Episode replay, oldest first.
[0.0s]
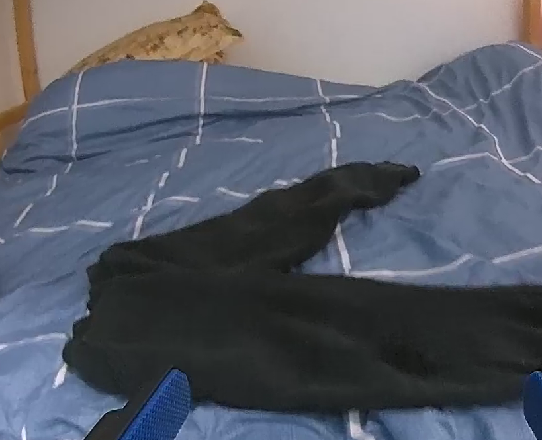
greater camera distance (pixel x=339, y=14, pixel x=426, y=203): pixel x=339, y=14
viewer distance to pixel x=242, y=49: 130 cm
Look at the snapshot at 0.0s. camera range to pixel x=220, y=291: 41 cm
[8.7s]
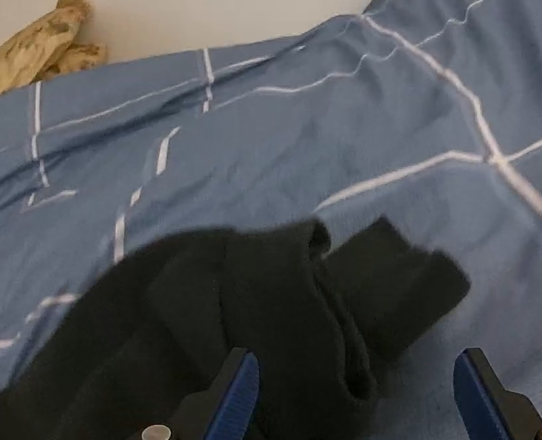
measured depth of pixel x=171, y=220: 35 cm
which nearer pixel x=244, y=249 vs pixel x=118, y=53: pixel x=244, y=249
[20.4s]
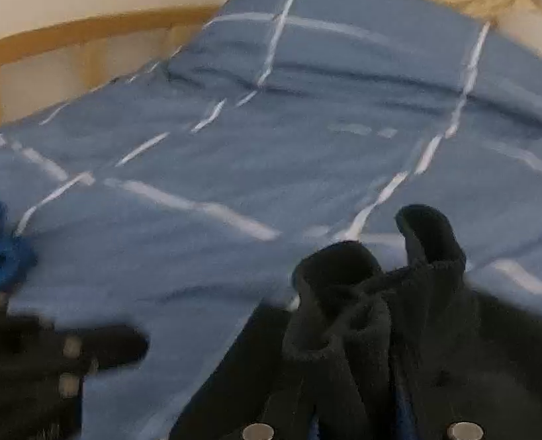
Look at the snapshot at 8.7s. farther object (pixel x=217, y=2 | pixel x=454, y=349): pixel x=217, y=2
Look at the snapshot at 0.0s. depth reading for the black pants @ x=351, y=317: 36 cm
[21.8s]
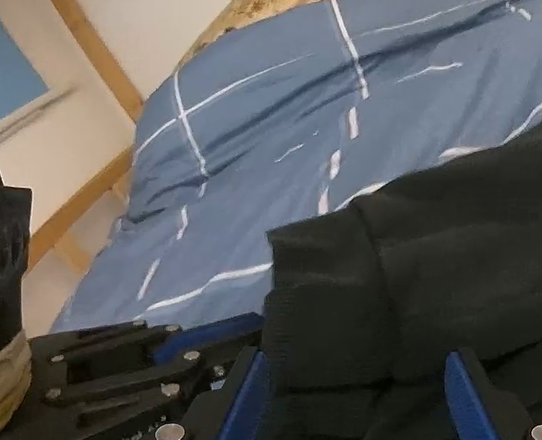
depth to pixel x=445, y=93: 37 cm
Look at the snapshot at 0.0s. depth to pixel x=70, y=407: 31 cm
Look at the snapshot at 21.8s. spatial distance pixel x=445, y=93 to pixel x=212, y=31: 61 cm
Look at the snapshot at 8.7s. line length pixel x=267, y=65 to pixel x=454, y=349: 66 cm
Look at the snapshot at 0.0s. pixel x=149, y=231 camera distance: 60 cm
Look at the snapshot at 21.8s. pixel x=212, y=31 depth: 81 cm
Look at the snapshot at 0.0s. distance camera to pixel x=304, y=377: 30 cm
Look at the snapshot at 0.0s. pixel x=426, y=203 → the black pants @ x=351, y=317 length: 28 cm
